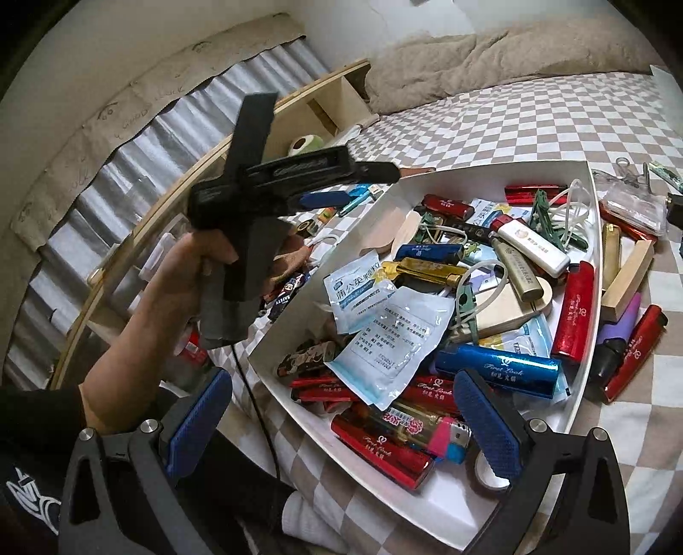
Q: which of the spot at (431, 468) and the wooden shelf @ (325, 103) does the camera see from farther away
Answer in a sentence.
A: I think the wooden shelf @ (325, 103).
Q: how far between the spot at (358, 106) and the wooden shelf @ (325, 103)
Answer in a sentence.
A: They're about 0.201 m apart.
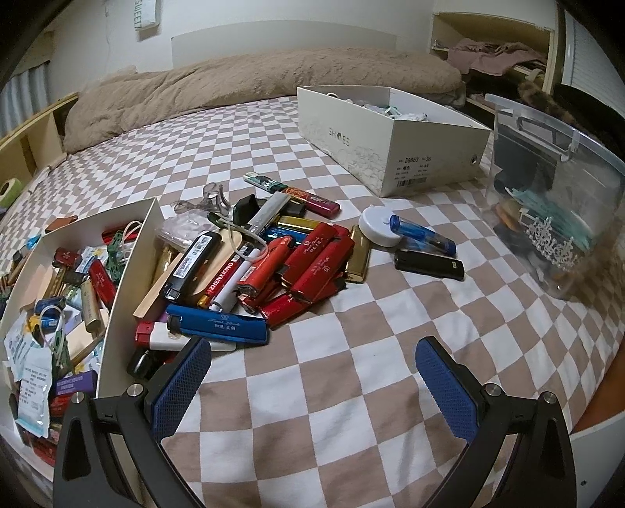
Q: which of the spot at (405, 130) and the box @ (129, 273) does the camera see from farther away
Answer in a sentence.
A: I think the spot at (405, 130).
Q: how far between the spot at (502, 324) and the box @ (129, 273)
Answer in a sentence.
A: They're about 0.342 m apart.
